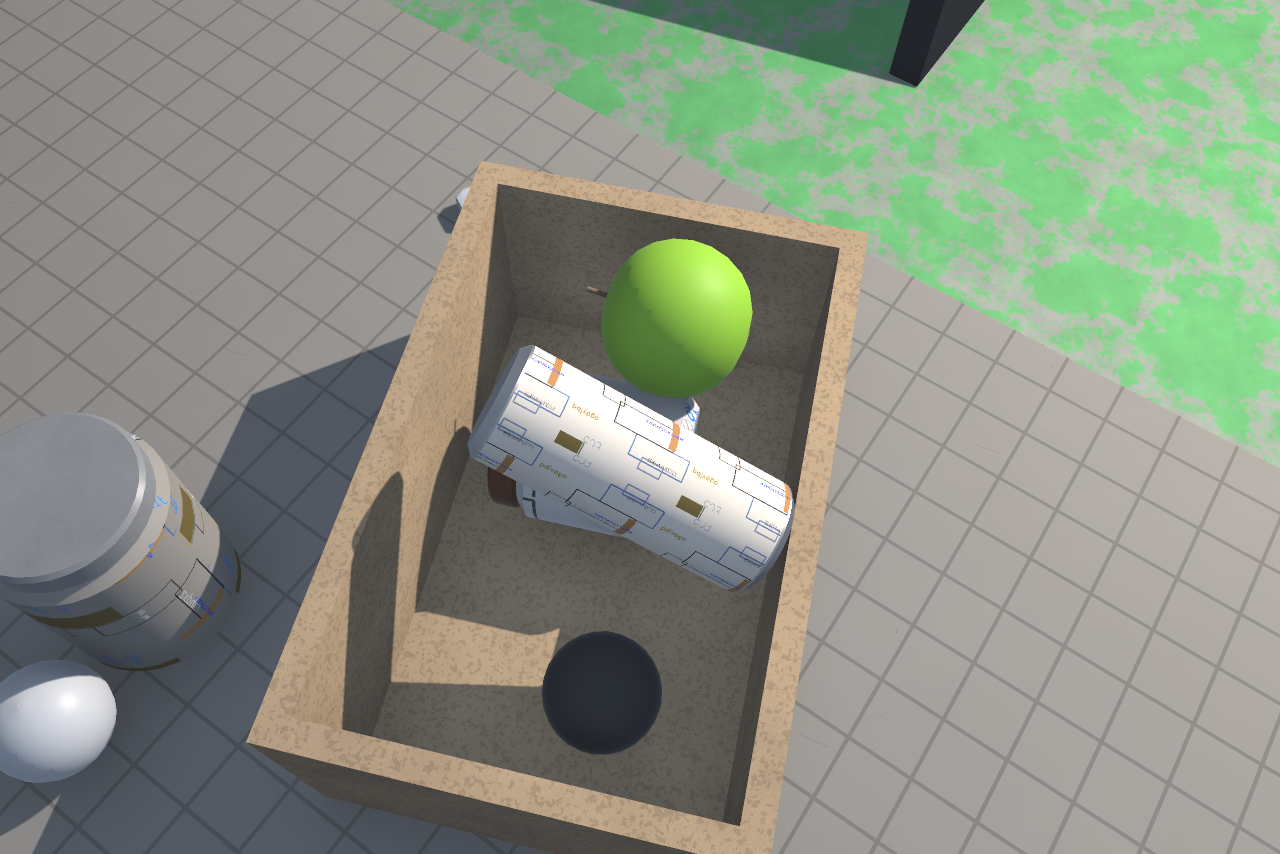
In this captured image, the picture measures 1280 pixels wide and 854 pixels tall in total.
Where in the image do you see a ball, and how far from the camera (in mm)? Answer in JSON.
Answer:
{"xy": [601, 692], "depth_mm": 466}

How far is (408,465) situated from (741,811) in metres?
0.211

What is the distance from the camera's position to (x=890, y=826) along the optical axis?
1.626ft

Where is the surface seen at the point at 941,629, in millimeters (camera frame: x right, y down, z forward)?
(157, 106, 543)

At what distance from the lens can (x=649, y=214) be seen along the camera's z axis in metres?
0.522

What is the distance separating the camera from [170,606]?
1.581 feet

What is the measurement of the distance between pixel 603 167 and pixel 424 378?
27.4 centimetres

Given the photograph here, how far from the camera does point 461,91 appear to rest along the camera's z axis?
0.724 meters

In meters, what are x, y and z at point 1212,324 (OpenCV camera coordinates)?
(0.797, -0.143, 1.449)

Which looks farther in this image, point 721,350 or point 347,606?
point 721,350

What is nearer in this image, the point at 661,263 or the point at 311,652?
the point at 311,652

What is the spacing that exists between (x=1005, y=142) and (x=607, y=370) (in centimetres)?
122.3

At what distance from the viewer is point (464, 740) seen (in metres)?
0.509

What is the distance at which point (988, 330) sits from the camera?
2.080 feet

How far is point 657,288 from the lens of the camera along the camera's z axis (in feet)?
1.556

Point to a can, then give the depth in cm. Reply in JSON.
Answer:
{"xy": [632, 470], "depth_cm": 41.6}

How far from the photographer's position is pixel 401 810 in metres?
0.476

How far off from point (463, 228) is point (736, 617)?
0.242m

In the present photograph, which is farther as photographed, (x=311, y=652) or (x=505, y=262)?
(x=505, y=262)
